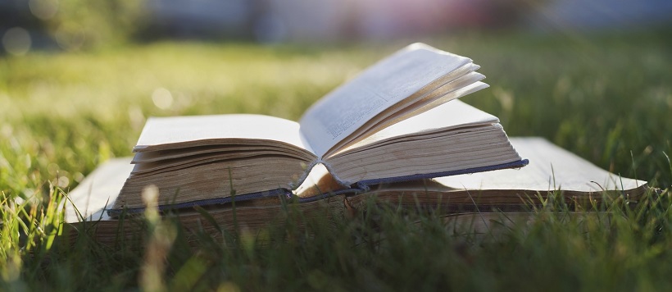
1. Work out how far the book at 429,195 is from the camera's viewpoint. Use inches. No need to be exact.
24 in
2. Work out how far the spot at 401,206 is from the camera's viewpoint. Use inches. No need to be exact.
23 in
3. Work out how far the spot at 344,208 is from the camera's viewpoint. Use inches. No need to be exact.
23 in
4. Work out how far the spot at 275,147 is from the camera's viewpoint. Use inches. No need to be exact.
24 in
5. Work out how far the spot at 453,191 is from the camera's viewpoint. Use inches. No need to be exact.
24 in
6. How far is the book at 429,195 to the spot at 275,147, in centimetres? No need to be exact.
10 cm
